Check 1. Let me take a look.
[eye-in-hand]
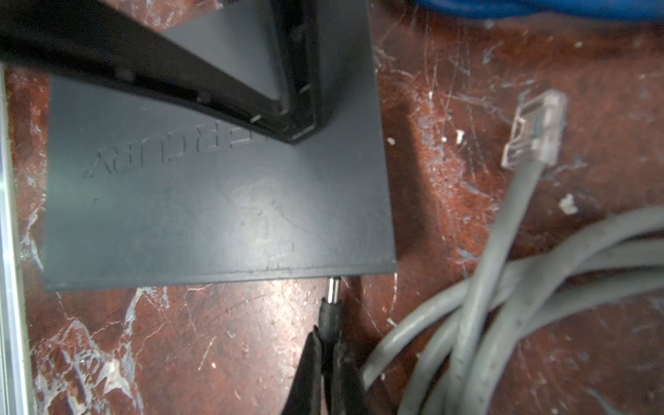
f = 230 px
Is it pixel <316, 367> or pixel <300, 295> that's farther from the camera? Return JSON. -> {"value": "pixel <300, 295>"}
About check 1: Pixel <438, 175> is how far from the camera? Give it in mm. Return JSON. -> {"value_mm": 93}
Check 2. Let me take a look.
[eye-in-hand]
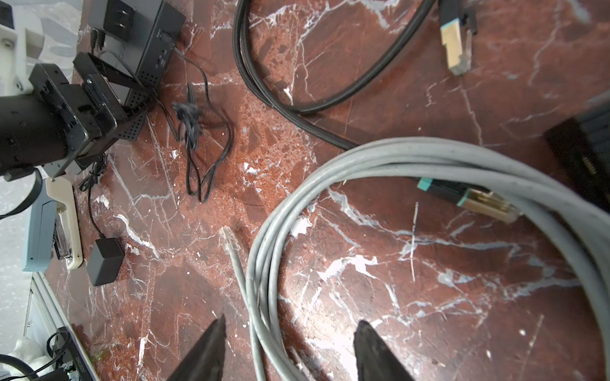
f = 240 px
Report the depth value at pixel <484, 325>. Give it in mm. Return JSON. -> {"value_mm": 128}
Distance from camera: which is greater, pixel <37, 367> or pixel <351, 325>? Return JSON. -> {"value": "pixel <37, 367>"}
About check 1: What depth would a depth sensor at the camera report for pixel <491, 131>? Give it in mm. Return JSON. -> {"value_mm": 90}
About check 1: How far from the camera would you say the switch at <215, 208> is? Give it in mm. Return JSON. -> {"value_mm": 92}
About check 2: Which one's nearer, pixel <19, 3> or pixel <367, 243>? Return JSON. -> {"value": "pixel <367, 243>"}
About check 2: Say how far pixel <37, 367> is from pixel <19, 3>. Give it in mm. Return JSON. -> {"value_mm": 604}
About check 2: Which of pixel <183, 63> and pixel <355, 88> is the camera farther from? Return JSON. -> {"value": "pixel <183, 63>"}
